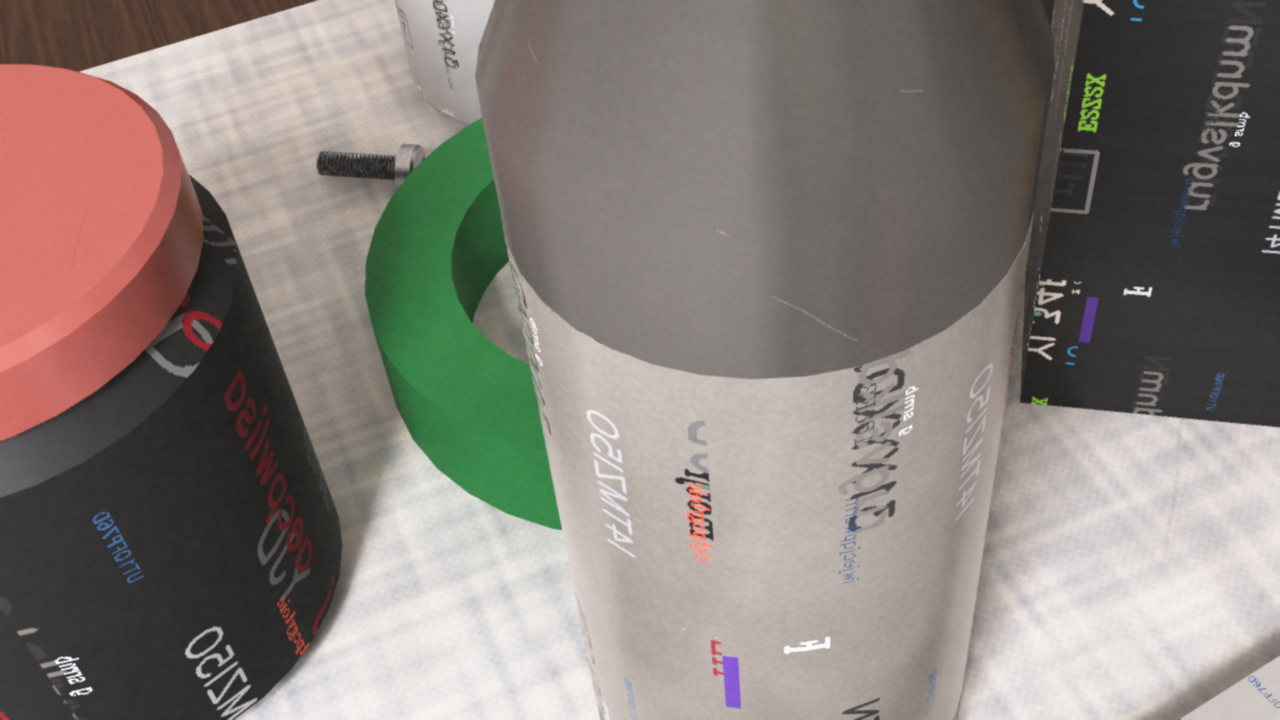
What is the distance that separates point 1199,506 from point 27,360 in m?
0.203

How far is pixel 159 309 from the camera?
0.698ft

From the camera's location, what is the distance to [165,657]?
0.794 feet

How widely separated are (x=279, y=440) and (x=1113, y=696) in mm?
146

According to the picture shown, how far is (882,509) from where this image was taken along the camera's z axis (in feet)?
0.582

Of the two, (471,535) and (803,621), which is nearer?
(803,621)

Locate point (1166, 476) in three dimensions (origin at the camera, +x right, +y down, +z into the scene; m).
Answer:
(0.099, 0.022, 0.288)

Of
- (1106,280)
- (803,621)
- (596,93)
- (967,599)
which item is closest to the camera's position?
(596,93)

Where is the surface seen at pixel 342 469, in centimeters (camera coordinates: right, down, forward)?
(-5.9, 2.2, 30.5)

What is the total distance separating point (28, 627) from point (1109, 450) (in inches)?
7.63

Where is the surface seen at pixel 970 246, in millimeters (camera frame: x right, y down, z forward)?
(33, -11, 153)

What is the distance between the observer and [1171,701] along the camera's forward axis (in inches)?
10.11

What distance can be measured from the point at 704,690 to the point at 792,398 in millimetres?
63

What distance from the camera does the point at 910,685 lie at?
0.213 metres

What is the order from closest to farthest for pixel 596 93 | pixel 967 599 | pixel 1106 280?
pixel 596 93 → pixel 967 599 → pixel 1106 280

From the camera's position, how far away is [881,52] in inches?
5.41

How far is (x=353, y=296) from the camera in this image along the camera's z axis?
13.32 inches

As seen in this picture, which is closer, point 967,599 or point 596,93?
point 596,93

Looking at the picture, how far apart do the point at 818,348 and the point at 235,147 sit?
0.257 meters

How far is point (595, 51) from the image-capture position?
0.142m

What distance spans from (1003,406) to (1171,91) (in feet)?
0.260

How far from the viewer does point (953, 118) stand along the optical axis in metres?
0.143
